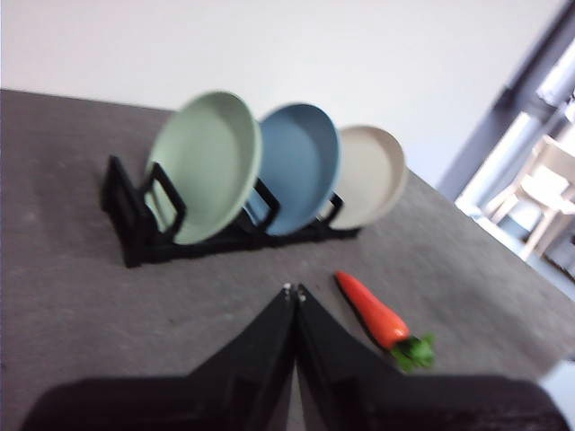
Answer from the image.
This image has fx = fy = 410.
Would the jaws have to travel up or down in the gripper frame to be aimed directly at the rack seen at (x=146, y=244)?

down

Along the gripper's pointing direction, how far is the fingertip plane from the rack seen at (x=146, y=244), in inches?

12.6 inches

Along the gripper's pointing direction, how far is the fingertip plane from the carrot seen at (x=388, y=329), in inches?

12.4 inches

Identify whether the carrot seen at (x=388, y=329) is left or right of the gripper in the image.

right

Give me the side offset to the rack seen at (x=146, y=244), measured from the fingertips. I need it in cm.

left 17.1 centimeters

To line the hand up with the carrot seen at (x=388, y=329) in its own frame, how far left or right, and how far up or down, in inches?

right 4.7 inches, down 9.5 inches

